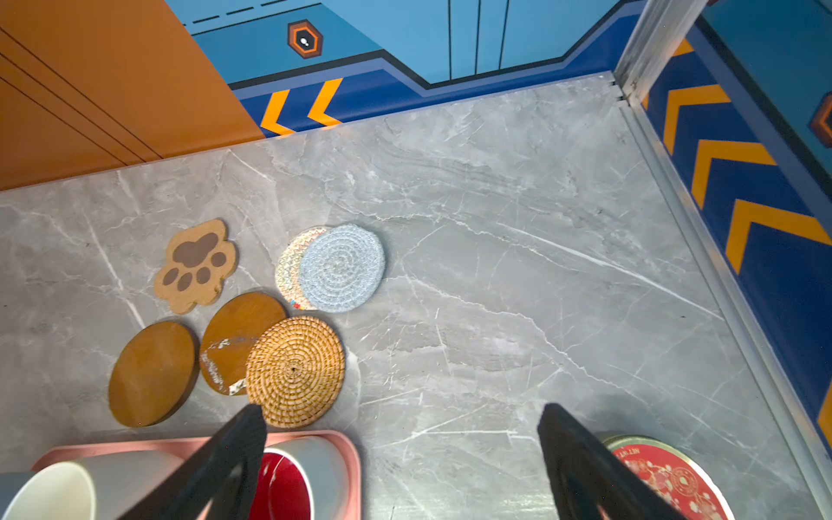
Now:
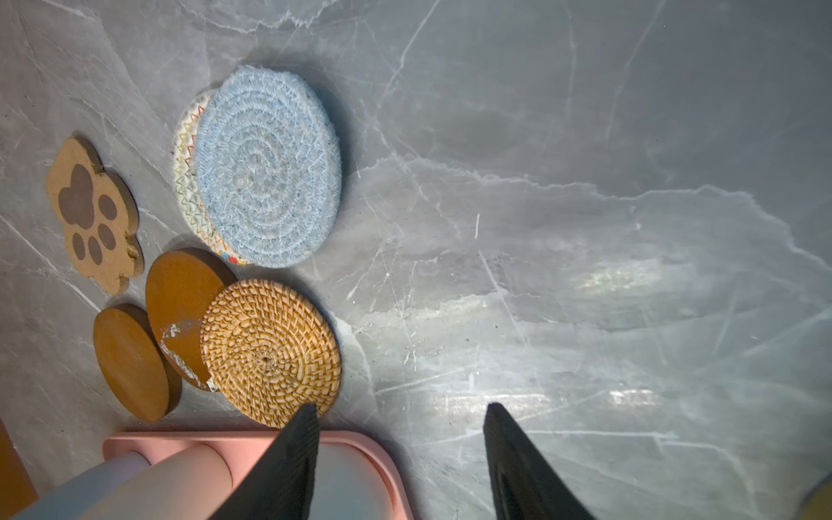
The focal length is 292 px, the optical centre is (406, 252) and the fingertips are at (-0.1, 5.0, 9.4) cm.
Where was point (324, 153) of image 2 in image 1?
[378, 265]
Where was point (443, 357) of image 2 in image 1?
[408, 381]
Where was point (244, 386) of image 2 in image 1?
[267, 387]
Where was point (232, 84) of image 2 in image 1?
[342, 228]
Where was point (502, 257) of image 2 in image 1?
[446, 329]
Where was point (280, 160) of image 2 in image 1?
[354, 262]
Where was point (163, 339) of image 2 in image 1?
[207, 350]
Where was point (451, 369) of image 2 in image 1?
[411, 389]
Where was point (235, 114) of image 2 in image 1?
[339, 239]
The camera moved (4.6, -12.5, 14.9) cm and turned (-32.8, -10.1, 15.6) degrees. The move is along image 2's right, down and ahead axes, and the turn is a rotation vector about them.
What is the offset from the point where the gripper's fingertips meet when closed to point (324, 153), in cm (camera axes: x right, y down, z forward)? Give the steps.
Match in image 1: (378, 265)
Lens distortion: small
Without the rotation = (378, 265) rotated by (32.8, 10.1, -15.6) degrees = (410, 85)
Shift in x = 410 − 324 = 86 px
Pixels from centre = 410 − 406 = 4 px
Depth = (focal length × move right − pixels from centre × move ahead) ÷ shift = (292 × 4.6 − 4 × 14.9) ÷ 86 = (1343.2 − 59.6) ÷ 86 = 1283.6 ÷ 86 = 14.9 cm
Right of the camera ≈ -4.2 cm
Down from the camera ≈ -4.7 cm
Offset = (right, down, depth) − fingertips = (-4.2, -4.7, 14.9) − (-0.1, 5.0, 9.4) = (-4.1, -9.7, 5.5) cm
If I closed now, would that point be between the fingertips? no
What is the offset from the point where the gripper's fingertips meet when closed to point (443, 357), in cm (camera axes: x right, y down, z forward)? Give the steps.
Match in image 1: (408, 381)
Lens distortion: small
Without the rotation = (408, 381) rotated by (32.8, 10.1, -15.6) degrees = (470, 196)
Shift in y = 196 − 357 = -161 px
Pixels from centre = 196 − 252 = -56 px
Depth = (focal length × move down − pixels from centre × move ahead) ÷ shift = (292 × (-12.5) − (-56) × 14.9) ÷ (-161) = (-3650 − (-834.4)) ÷ (-161) = -2815.6 ÷ (-161) = 17.5 cm
Right of the camera ≈ 2.3 cm
Down from the camera ≈ 5.9 cm
Offset = (right, down, depth) − fingertips = (2.3, 5.9, 17.5) − (-0.1, 5.0, 9.4) = (2.4, 0.9, 8.1) cm
If I closed now, would that point be between the fingertips? no
